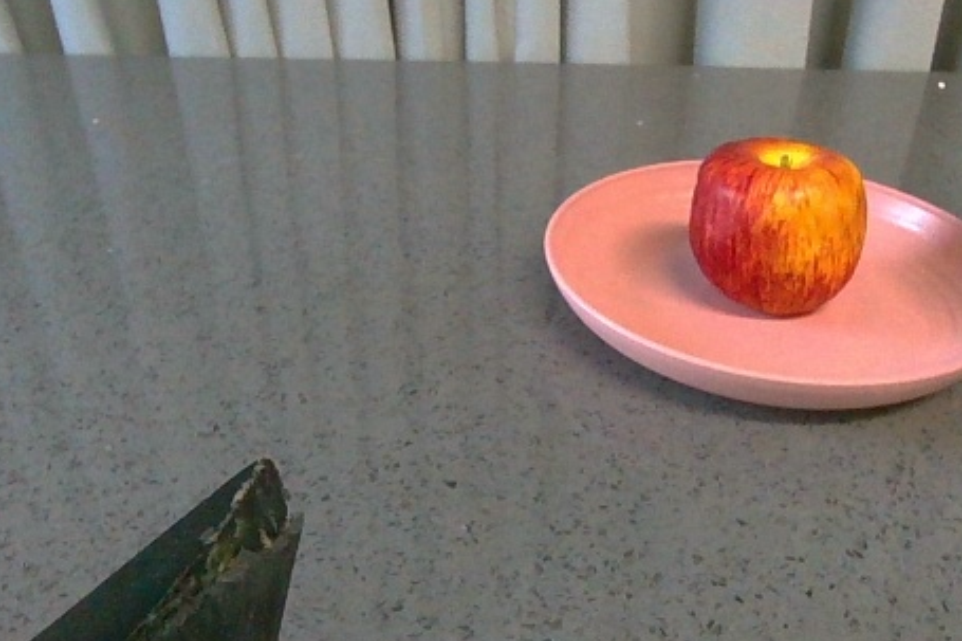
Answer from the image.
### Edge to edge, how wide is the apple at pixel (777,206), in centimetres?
Maybe 6.8 cm.

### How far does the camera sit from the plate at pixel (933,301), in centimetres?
The plate at pixel (933,301) sits about 35.6 cm away.

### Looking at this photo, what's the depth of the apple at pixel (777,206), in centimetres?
It's 31.6 cm away.

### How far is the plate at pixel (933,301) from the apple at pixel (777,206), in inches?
About 3.7 in, straight-line.

